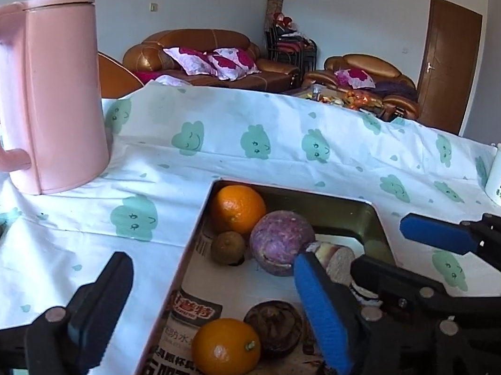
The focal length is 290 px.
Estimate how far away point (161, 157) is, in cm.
35.5
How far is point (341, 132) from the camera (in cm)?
41.7
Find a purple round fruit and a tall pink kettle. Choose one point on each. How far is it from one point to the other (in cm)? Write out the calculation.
Purple round fruit: at (280, 242), depth ≈ 19.2 cm
Tall pink kettle: at (51, 92), depth ≈ 24.9 cm
Difference across the image ≈ 24.8 cm
Depth difference = 24.9 - 19.2 = 5.7 cm
Total distance = sqrt(difference across the image^2 + depth difference^2) = sqrt(24.8^2 + 5.7^2) = 25.4 cm
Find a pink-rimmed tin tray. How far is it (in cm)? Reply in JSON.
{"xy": [338, 209], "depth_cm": 24.1}
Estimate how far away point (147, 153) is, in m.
0.356
